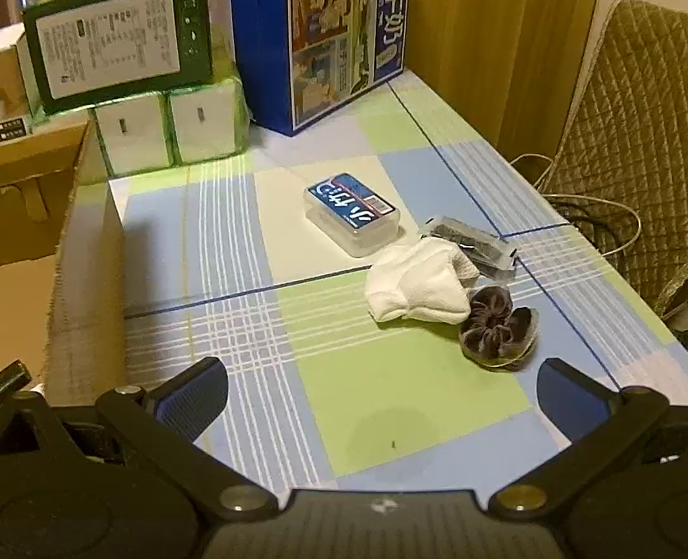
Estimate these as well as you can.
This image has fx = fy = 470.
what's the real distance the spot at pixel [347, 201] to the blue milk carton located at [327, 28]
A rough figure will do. 0.26m
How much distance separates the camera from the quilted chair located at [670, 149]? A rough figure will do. 0.67m
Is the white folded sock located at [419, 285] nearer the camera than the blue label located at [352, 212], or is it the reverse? The white folded sock
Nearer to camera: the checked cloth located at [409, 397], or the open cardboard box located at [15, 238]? The checked cloth
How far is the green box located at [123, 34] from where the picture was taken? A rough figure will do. 0.40m
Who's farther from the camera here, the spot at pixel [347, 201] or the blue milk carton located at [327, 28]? The blue milk carton located at [327, 28]
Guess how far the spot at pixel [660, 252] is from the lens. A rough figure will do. 0.73m
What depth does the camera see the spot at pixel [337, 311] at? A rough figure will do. 0.38m
